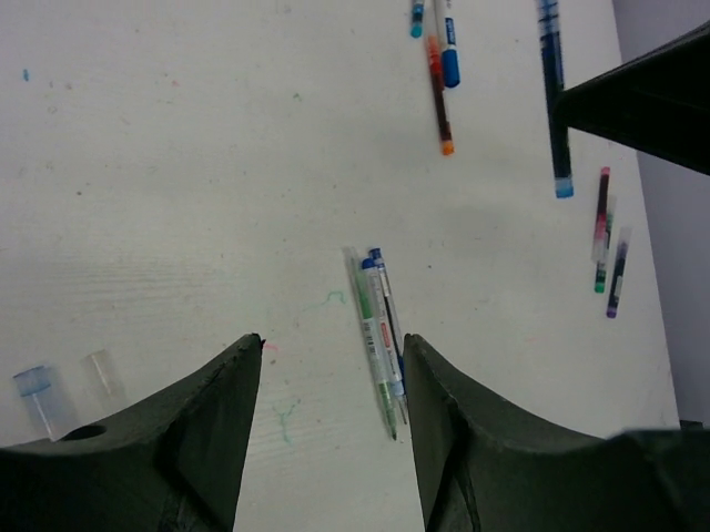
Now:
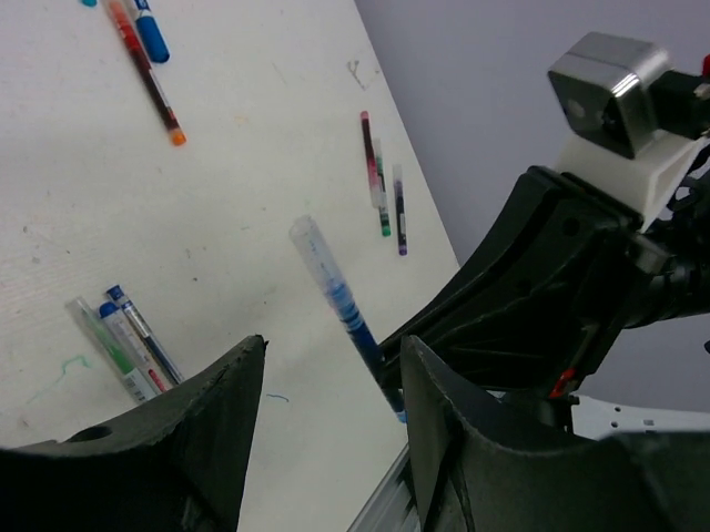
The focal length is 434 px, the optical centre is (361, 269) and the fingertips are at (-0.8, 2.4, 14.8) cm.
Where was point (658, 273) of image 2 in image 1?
out of view
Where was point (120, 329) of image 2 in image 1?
[372, 282]
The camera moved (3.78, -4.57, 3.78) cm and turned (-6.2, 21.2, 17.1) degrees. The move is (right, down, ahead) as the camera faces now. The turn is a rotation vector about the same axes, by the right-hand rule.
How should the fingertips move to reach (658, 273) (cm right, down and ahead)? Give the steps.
Same point in image 1: out of view, so can't triangulate
Depth ≈ 16.8 cm
Right of the camera = (x - centre x) * depth / focal length = (658 - 361) * 16.8 / 434 = 11.5 cm
Down from the camera = (y - centre y) * depth / focal length = (273 - 269) * 16.8 / 434 = 0.2 cm
Offset = (right, down, depth) - fingertips = (11.5, 0.2, 16.8) - (-0.8, 2.4, 14.8) = (12.3, -2.2, 2.0) cm
Between the fingers? no
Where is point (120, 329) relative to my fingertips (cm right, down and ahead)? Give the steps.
Same point in image 1: (372, 282)
Lens distortion: small
Without the rotation = (372, 282) rotated by (6.2, -21.2, -17.1) degrees = (204, 256)
Disparity in x = 204 - 120 = 84 px
Pixels from centre = 204 - 361 = -157 px
Depth = (focal length * move right - pixels from centre * move ahead) / disparity = (434 * 3.78 - (-157) * 3.78) / 84 = (1640.52 - (-593.46)) / 84 = 2233.98 / 84 = 26.6 cm
Right of the camera ≈ -15.0 cm
Down from the camera ≈ 3.7 cm
Offset = (right, down, depth) - fingertips = (-15.0, 3.7, 26.6) - (-0.8, 2.4, 14.8) = (-14.2, 1.3, 11.8) cm
Between the fingers? no
